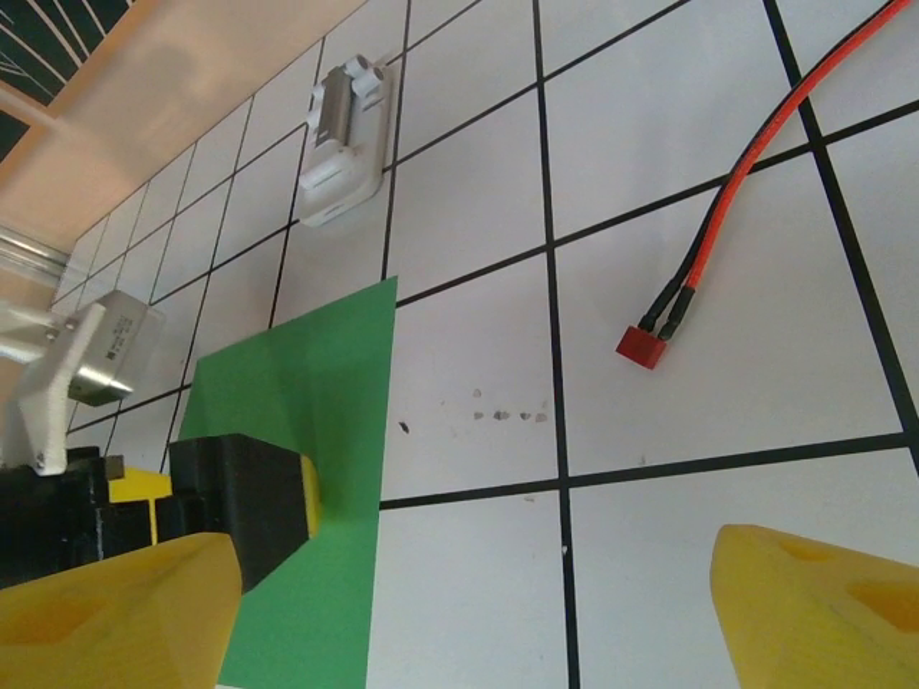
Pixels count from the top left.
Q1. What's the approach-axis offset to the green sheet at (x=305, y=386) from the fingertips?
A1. ~0.203 metres

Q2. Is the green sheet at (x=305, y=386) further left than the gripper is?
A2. Yep

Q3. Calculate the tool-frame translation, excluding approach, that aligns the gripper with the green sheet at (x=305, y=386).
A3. Left: 0.088 metres, then down: 0.085 metres

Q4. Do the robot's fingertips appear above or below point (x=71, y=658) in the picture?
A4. Above

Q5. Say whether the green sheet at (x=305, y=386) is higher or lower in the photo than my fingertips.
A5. Higher

